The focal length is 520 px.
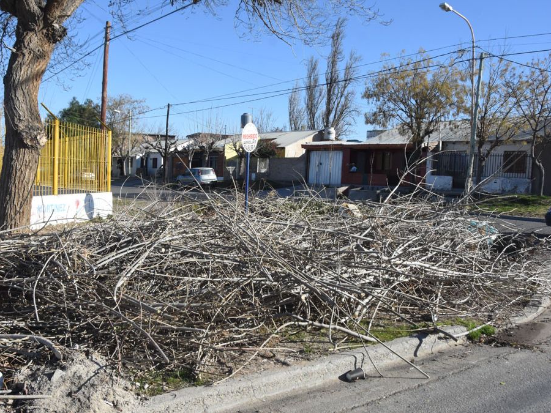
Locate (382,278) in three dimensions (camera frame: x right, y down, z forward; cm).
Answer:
(110, 74, 540)

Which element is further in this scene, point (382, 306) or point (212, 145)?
point (212, 145)

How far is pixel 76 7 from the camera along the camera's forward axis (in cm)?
851

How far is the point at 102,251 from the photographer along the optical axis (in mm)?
5076

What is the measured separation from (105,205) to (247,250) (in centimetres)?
999

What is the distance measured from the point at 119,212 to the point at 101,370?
10.3 ft

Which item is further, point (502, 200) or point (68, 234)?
point (502, 200)

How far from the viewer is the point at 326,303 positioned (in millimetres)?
4914

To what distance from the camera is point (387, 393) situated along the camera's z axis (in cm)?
419

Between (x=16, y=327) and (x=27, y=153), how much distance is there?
4.27 m

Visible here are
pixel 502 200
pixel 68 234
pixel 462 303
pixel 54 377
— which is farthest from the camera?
pixel 502 200

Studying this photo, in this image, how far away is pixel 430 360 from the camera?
5.02 m

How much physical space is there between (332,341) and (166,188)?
10.7 feet

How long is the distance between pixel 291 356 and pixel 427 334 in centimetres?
156

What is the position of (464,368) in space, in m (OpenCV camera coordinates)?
(1.72, 1.48, 4.79)

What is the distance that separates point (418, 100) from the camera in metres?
28.2

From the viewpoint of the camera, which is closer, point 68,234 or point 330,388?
point 330,388

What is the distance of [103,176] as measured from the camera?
13.8 metres

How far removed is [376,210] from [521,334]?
2294 mm

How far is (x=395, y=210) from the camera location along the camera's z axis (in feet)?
23.8

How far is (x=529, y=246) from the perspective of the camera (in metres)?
7.74

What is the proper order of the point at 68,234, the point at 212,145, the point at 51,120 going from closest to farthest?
the point at 68,234 → the point at 51,120 → the point at 212,145

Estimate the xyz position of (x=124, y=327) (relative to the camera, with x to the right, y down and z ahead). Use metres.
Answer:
(-1.27, 1.02, 4.38)
